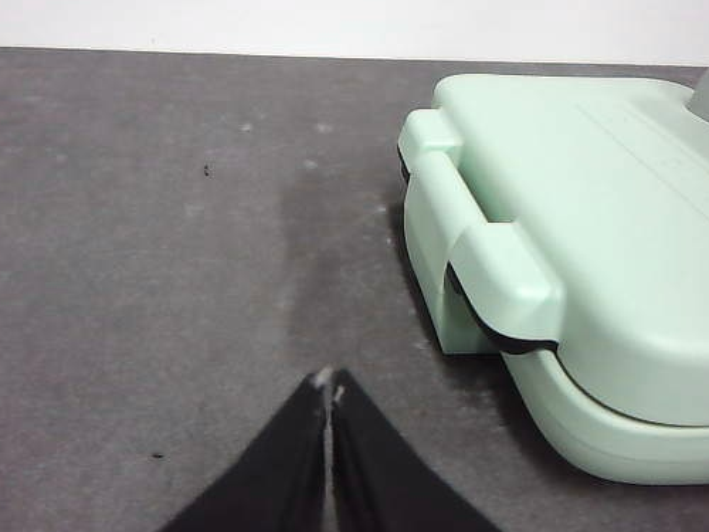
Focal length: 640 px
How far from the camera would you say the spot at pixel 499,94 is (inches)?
about 14 inches
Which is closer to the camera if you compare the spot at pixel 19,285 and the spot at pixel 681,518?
the spot at pixel 681,518
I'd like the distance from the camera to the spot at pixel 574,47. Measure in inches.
about 29 inches
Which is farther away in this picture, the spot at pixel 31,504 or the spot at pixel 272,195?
the spot at pixel 272,195
